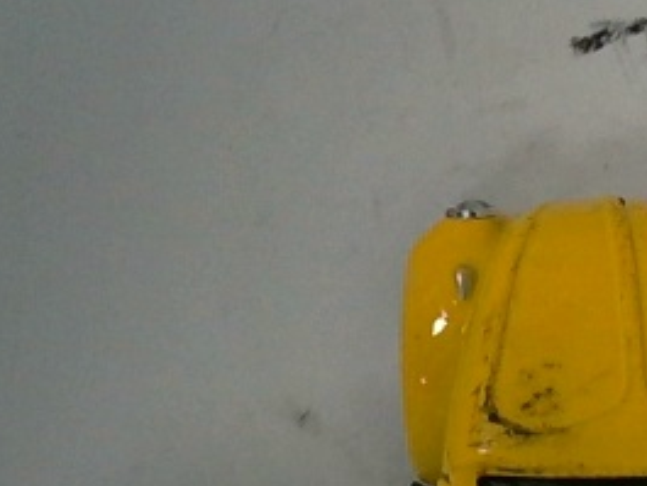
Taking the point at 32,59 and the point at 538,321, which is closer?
the point at 538,321

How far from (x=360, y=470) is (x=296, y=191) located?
3.8cm

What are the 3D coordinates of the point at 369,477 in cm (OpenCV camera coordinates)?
(0.6, 2.8, 11.6)

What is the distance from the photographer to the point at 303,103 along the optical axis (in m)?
0.138

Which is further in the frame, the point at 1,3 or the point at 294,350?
the point at 1,3

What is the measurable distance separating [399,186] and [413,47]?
0.85 inches

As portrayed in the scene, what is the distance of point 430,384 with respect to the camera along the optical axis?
9.6 cm

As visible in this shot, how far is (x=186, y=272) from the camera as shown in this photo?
5.14 inches

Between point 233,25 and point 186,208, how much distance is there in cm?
2.8

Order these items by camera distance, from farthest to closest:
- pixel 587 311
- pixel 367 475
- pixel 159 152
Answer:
pixel 159 152 > pixel 367 475 > pixel 587 311

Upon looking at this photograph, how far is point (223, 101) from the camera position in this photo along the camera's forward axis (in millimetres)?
140

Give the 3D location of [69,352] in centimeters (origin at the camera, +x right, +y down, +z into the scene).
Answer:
(-3.1, 1.4, 12.9)

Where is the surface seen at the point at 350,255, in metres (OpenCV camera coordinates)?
(0.004, 0.002, 0.128)

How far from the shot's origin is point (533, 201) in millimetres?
128

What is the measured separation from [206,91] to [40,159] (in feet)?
0.078

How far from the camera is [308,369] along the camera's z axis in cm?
12.3

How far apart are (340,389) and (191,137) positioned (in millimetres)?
41

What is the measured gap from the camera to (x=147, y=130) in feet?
0.458

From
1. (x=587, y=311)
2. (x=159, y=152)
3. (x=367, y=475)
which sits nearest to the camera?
(x=587, y=311)

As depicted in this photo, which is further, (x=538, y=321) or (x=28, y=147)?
(x=28, y=147)

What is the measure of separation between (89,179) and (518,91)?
2.32 inches

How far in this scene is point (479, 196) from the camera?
129mm

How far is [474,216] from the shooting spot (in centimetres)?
10.5
